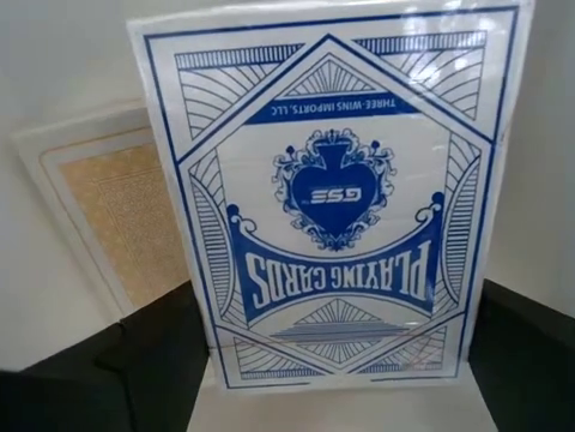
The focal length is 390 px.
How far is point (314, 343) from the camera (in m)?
0.09
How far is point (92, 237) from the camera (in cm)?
12.3
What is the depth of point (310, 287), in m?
0.09
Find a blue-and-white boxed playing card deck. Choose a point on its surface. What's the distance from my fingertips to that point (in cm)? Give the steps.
Where the fingertips would meet: at (336, 287), depth: about 11.0 cm
Blue-and-white boxed playing card deck: at (330, 103), depth: about 6.8 cm
Forward = object depth - fingertip depth = 6.8 - 11.0 = -4.2 cm
Right of the fingertips: about -0.5 cm
Down from the fingertips: about -3.9 cm
Straight-line distance = sqrt(forward^2 + right^2 + down^2) = sqrt((-4.2)^2 + (-0.5)^2 + (-3.9)^2) = 5.8 cm
